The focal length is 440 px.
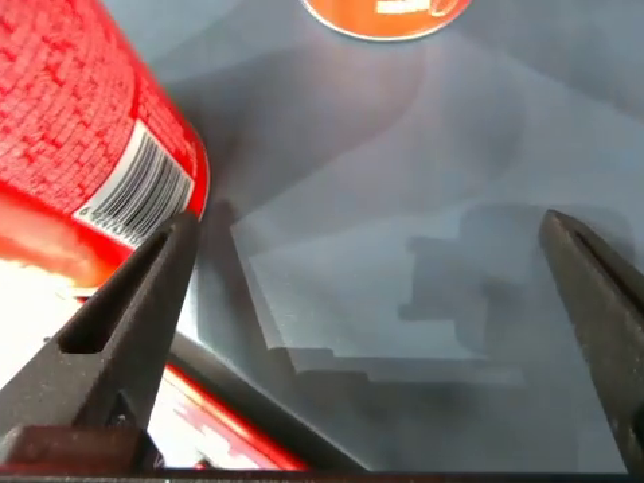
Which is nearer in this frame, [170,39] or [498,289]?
[498,289]

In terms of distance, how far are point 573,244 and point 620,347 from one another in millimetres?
28

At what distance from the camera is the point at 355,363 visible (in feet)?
0.411

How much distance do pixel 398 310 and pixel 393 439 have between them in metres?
0.035

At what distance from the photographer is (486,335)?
0.123 metres

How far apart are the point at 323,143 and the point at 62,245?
0.081 meters

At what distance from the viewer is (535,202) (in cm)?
13.4

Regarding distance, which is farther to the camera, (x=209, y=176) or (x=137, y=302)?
(x=209, y=176)

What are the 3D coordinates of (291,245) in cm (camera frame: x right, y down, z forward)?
(-0.9, 0.1, 13.7)

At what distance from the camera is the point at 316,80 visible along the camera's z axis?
15.5cm

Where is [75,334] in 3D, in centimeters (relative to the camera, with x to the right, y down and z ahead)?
(-4.6, 1.7, 8.3)

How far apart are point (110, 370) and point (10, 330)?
109mm

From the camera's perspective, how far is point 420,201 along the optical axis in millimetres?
137

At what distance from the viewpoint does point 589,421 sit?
11.5 centimetres

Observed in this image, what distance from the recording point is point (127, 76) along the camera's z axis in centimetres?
9.9

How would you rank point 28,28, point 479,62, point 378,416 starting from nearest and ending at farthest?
1. point 28,28
2. point 378,416
3. point 479,62

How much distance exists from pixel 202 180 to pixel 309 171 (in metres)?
0.034

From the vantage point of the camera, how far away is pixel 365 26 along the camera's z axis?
0.499 ft

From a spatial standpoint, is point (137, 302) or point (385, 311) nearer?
point (137, 302)

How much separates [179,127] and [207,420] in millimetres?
85

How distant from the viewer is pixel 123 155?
10.2 centimetres

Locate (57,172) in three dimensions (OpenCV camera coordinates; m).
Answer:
(-0.053, -0.014, 0.090)

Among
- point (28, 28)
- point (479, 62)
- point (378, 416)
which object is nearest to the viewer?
point (28, 28)
